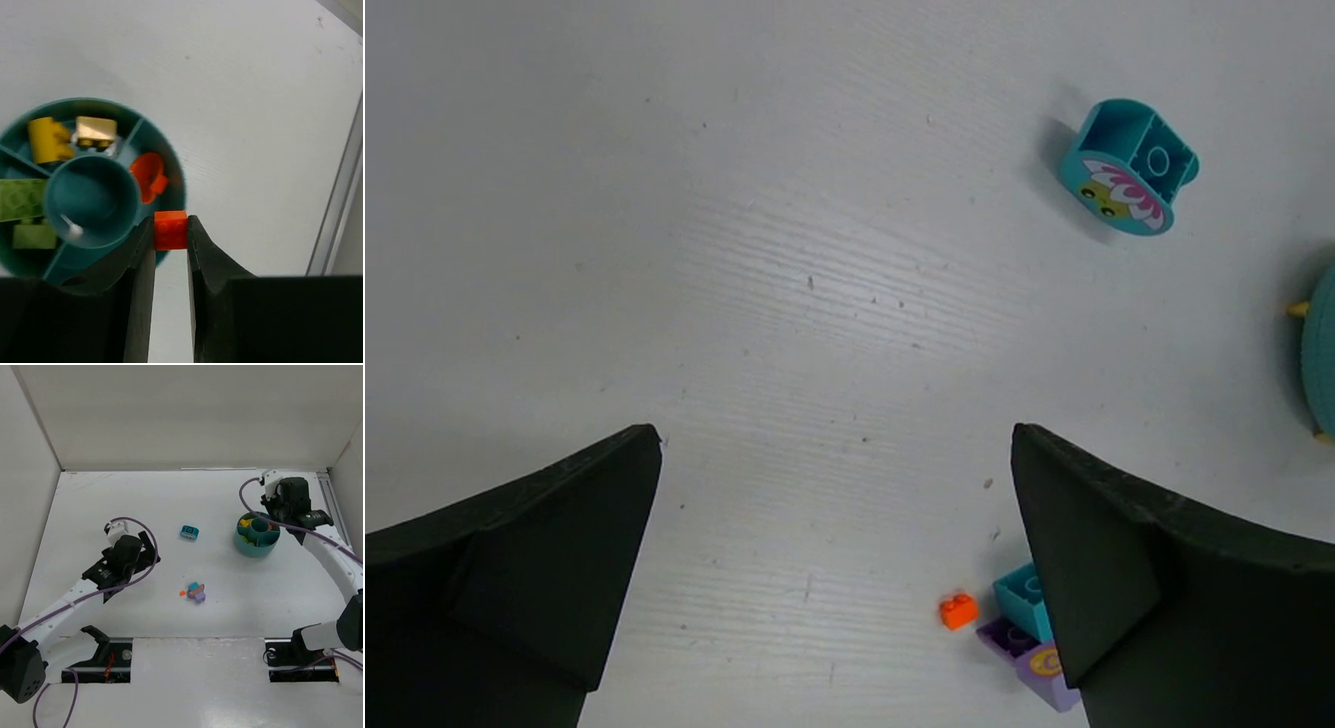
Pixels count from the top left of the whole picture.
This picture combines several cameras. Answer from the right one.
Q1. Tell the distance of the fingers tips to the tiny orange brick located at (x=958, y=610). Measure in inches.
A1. 6.8 in

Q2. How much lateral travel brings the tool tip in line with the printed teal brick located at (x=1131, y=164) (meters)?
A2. Right by 0.134 m

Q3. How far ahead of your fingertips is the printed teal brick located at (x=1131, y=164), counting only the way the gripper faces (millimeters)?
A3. 162 mm

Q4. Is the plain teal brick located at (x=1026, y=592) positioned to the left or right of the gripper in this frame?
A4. Right

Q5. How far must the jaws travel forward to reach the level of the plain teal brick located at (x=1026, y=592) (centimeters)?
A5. 1.5 cm

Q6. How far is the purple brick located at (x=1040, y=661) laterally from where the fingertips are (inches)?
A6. Right by 3.6 in

